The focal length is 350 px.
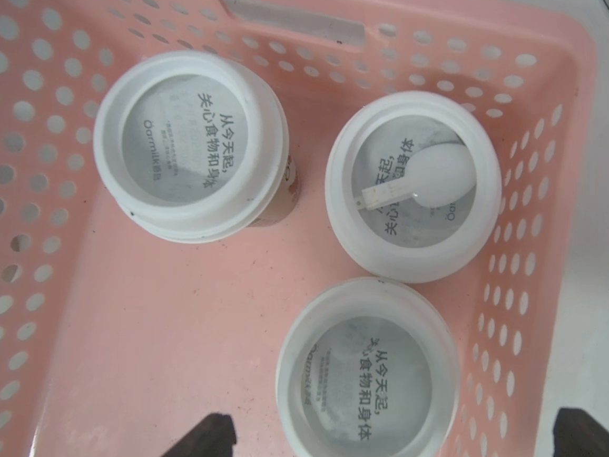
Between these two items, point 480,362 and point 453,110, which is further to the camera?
point 480,362

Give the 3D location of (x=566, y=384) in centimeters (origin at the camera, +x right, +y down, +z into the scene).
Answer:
(15.0, 8.4, 18.1)

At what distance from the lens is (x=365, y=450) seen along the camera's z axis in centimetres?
13.1

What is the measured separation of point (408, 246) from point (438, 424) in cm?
6.0

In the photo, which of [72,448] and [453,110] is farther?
[72,448]

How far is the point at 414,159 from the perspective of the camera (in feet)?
0.447

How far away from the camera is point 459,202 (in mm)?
131

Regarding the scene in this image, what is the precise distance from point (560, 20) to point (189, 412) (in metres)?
0.256

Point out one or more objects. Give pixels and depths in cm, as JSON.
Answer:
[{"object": "spoon cup", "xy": [413, 187], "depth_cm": 13.5}, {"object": "pale-bodied cup", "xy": [190, 146], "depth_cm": 15.1}]

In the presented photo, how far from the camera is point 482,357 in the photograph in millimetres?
162

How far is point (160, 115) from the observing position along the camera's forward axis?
0.153 meters

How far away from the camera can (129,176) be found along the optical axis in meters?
0.155

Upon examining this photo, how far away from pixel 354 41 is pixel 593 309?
0.629ft

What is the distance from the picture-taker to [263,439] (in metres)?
0.209

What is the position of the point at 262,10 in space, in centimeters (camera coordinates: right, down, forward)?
(-1.7, -9.0, 16.0)

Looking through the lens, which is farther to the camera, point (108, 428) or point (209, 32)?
point (108, 428)

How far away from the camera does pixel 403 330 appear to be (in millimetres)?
132

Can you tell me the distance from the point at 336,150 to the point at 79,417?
212 millimetres
